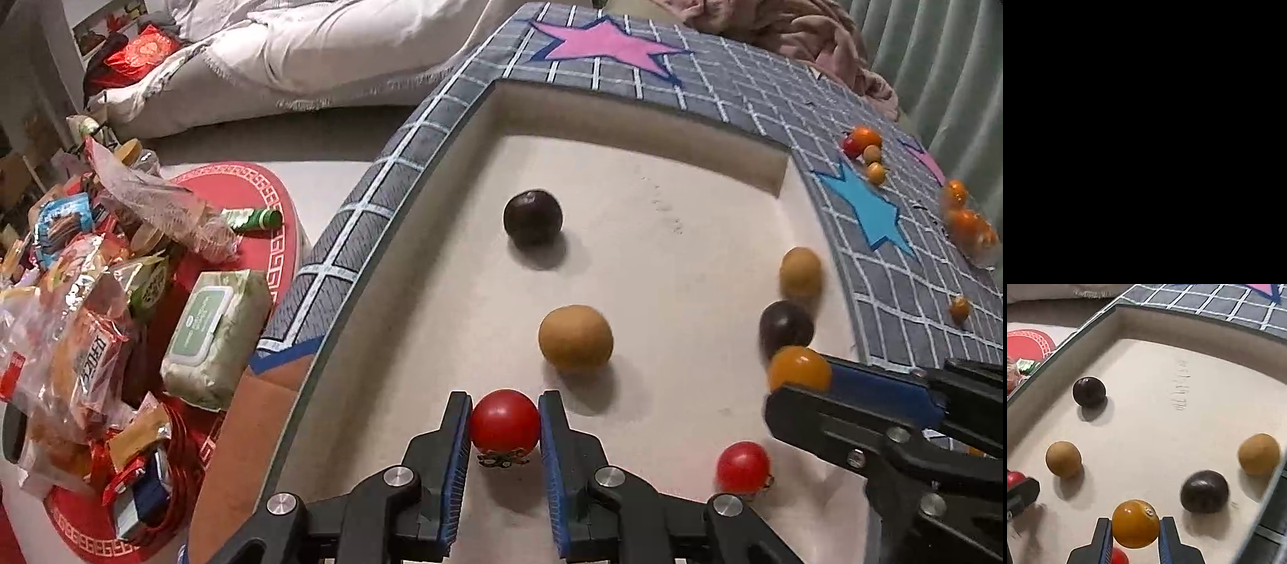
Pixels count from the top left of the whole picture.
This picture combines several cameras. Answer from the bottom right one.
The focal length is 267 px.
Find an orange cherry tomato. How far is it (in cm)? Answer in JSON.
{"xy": [1136, 523], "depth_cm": 10.8}
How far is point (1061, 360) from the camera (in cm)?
23.5
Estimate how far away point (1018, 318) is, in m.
1.75
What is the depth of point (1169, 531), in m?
0.10
